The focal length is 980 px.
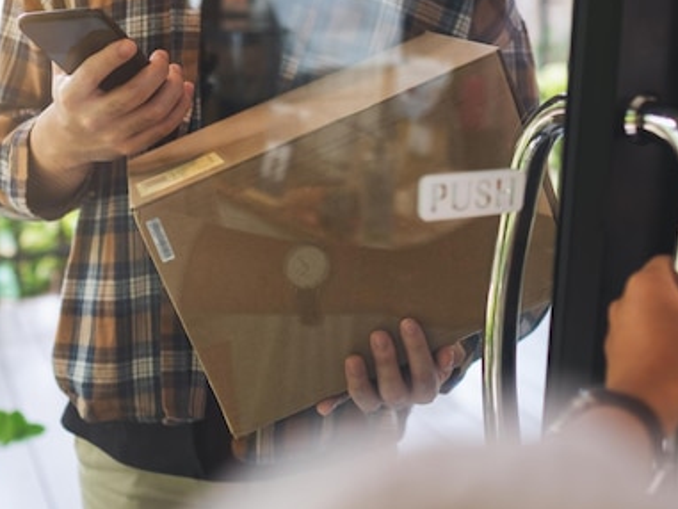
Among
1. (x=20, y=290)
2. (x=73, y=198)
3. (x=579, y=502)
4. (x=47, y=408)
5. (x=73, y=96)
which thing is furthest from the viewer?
(x=47, y=408)

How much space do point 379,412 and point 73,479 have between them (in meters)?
0.77

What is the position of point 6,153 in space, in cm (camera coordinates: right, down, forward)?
(-26, -8, 76)

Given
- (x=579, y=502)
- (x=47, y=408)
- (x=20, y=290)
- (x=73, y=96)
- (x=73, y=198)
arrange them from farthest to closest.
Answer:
(x=47, y=408), (x=20, y=290), (x=73, y=198), (x=73, y=96), (x=579, y=502)

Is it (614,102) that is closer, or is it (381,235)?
(614,102)

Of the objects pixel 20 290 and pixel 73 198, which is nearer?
pixel 73 198

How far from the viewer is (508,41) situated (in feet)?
2.31

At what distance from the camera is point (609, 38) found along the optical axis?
0.58 meters

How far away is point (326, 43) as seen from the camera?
759mm

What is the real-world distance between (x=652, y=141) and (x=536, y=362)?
18 centimetres

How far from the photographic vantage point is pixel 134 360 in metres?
0.83

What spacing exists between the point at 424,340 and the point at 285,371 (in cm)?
11

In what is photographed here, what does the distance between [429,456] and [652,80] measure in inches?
10.3

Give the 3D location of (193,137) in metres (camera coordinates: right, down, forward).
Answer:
(-0.10, -0.08, 0.69)

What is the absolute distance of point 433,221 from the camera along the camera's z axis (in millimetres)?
706

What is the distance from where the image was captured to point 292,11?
768 millimetres

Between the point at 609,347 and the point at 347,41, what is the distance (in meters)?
0.30

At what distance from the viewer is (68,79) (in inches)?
25.4

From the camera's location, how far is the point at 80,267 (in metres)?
0.83

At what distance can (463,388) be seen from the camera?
2.52 ft

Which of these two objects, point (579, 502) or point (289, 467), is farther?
point (289, 467)

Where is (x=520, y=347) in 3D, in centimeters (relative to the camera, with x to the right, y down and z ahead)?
(13, 7, 71)

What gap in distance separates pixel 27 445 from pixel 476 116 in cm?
127
